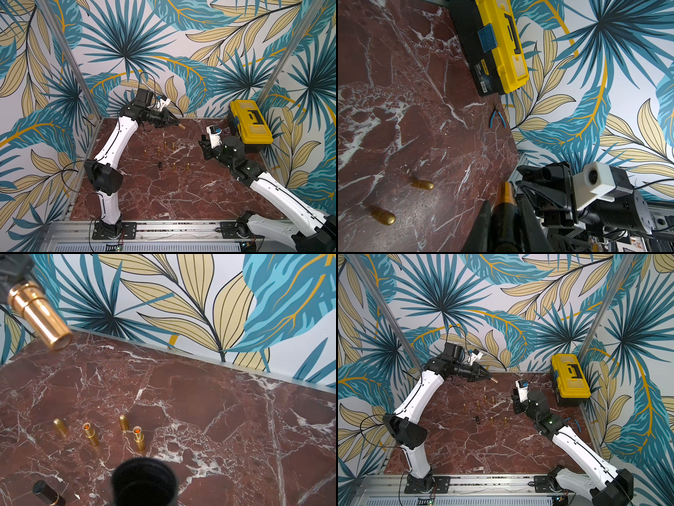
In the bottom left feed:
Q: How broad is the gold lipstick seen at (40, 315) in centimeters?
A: 1.6 centimetres
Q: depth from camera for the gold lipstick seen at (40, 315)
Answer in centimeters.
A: 12.0 centimetres
